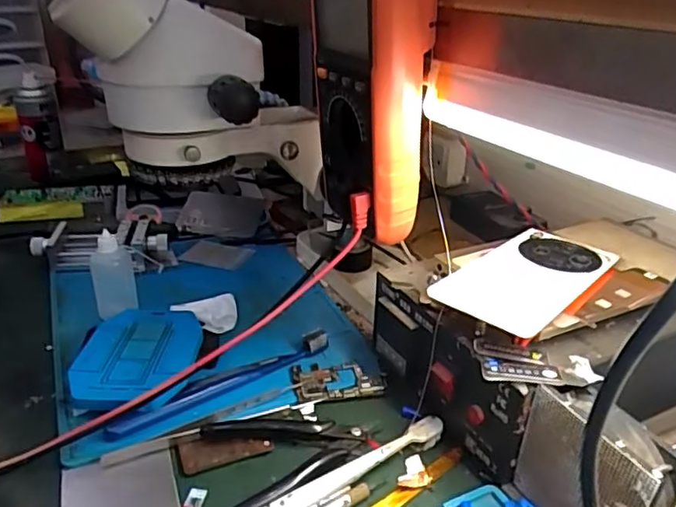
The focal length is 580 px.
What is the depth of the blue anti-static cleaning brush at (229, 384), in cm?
45.6
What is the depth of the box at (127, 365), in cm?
46.8
